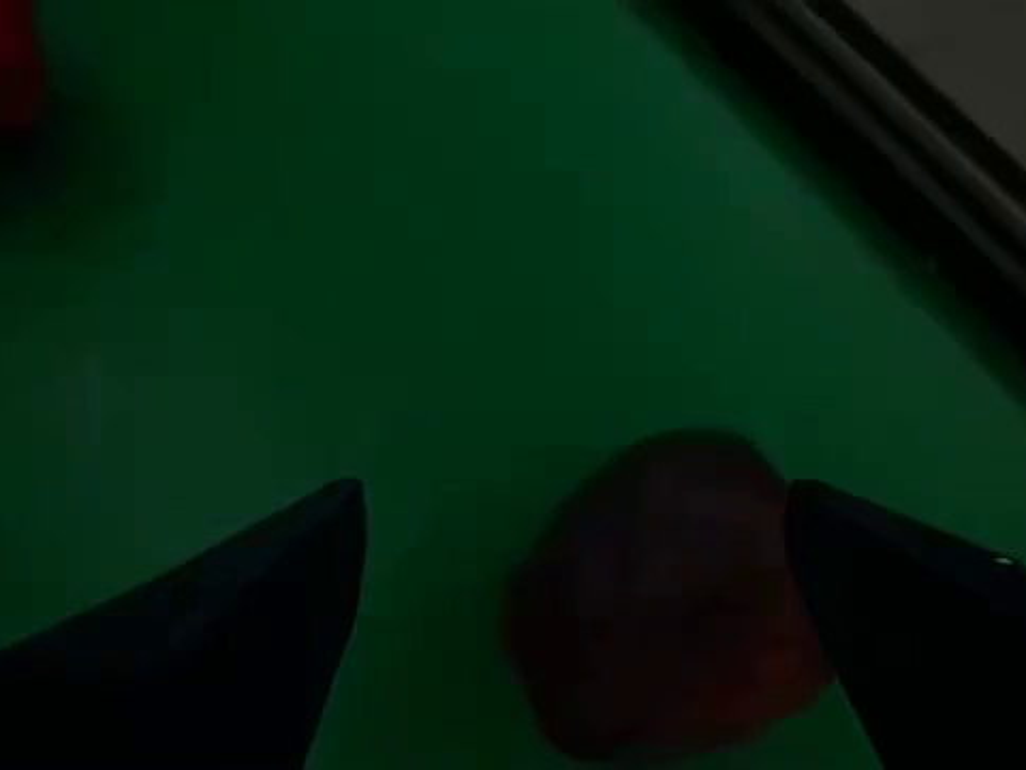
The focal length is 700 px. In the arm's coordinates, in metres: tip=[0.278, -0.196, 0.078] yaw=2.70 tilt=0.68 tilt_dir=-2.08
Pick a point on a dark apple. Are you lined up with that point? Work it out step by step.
Dark apple: pixel (670, 589)
Going straight down, the gripper lands at: (551, 539)
Error right in the picture ≈ 0.023 m
Error up in the picture ≈ -0.010 m
Picture right, in the arm's axes = (cos(yaw), sin(yaw)) = (cos(2.70), sin(2.70)) = (-0.904, 0.427)
Picture up, in the arm's axes = (-sin(yaw), cos(yaw)) = (-0.427, -0.904)
Move = error right × picture right + error up × picture up = 0.023 × (-0.904, 0.427) + (-0.010) × (-0.427, -0.904) = (-0.017, 0.019) m
Goal = tip + move = (0.278, -0.196) + (-0.017, 0.019) = (0.261, -0.177) m
Distance to move = √((-0.017)² + 0.019²) = 0.025 m
Lined up (within 0.02 m)? 0.025 ≥ 0.02, so no
